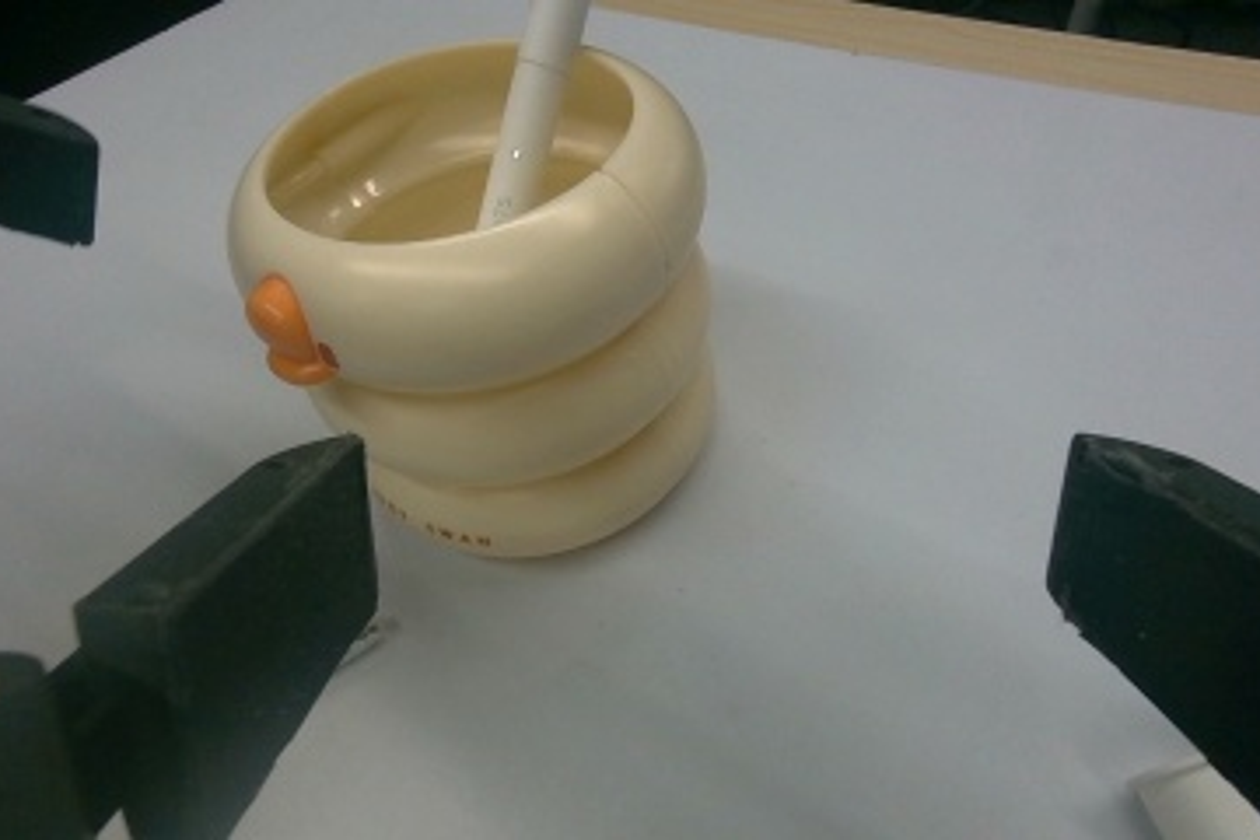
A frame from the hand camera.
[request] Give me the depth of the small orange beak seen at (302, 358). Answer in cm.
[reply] 13.9 centimeters.
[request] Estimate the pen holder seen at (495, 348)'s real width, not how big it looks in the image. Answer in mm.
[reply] Around 92 millimeters across.
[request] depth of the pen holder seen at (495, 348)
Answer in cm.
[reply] Depth: 13.6 centimeters.
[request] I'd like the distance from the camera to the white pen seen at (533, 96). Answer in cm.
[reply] About 16.6 centimeters from the camera.
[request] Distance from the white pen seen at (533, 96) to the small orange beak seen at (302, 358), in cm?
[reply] Just about 7.6 centimeters.
